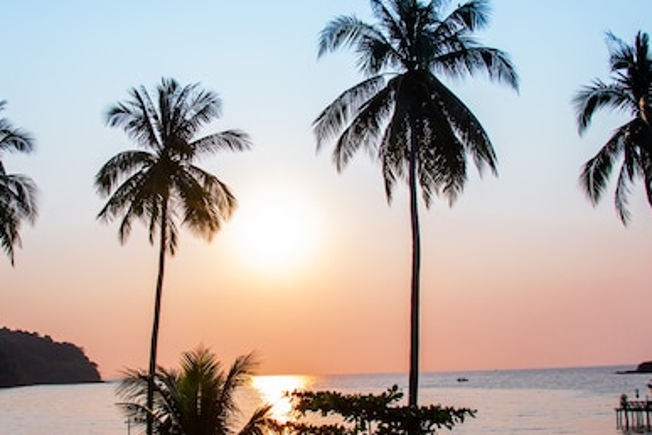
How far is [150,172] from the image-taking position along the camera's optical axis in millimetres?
30779

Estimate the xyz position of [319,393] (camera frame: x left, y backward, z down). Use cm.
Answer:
(18, -2202, 457)

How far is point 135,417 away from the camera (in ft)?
82.0

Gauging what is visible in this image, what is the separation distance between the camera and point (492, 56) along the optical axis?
26761 millimetres

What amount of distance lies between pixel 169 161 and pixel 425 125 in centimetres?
970

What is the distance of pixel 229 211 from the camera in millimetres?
32285

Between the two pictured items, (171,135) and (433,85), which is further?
(171,135)

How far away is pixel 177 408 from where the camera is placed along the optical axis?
74.8 feet

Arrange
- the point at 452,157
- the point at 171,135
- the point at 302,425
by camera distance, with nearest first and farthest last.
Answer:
the point at 302,425
the point at 452,157
the point at 171,135

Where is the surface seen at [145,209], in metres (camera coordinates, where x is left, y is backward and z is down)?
(6.72, -31.23, -0.29)

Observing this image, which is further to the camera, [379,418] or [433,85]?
[433,85]

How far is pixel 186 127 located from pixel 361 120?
781cm

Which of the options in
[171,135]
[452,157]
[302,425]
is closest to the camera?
[302,425]

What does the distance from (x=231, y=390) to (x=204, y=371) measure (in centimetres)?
91

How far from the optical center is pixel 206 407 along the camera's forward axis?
22.9 metres

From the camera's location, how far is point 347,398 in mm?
21376

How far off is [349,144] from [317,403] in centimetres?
930

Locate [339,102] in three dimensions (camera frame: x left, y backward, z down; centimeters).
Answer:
(-41, -2739, -369)

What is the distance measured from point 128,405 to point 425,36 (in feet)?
46.0

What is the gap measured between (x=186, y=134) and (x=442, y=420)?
15.4 metres

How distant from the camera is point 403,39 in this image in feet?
87.9

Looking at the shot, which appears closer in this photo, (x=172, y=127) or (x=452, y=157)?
(x=452, y=157)

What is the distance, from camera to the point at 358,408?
21.3 m
